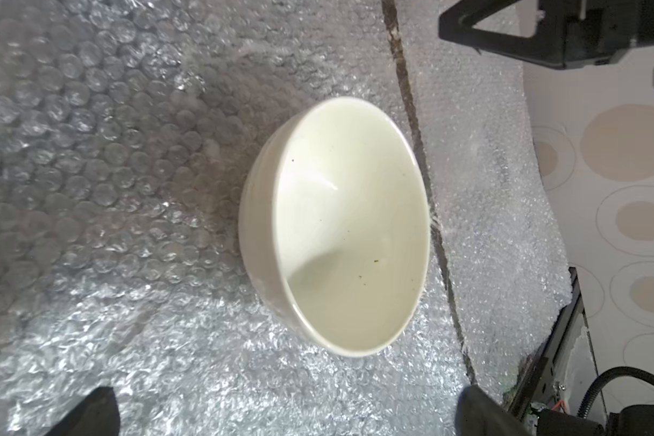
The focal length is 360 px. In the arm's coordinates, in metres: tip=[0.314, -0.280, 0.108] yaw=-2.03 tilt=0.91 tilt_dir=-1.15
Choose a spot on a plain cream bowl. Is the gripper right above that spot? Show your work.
Plain cream bowl: pixel (338, 226)
Going straight down, the gripper lands at: (156, 350)
Offset right in the picture ≈ 0.106 m
Offset up in the picture ≈ 0.060 m
Picture right, in the arm's axes = (cos(yaw), sin(yaw)) = (cos(-2.03), sin(-2.03)) = (-0.443, -0.896)
Picture up, in the arm's axes = (-sin(yaw), cos(yaw)) = (0.896, -0.443)
Move = offset right · picture right + offset up · picture up = 0.106 · (-0.443, -0.896) + 0.060 · (0.896, -0.443) = (0.007, -0.122) m
Goal = tip + move = (0.314, -0.280) + (0.007, -0.122) = (0.321, -0.402) m
Distance to move = √(0.007² + (-0.122)²) = 0.122 m
Lined up (within 0.02 m)? 0.122 ≥ 0.02, so no
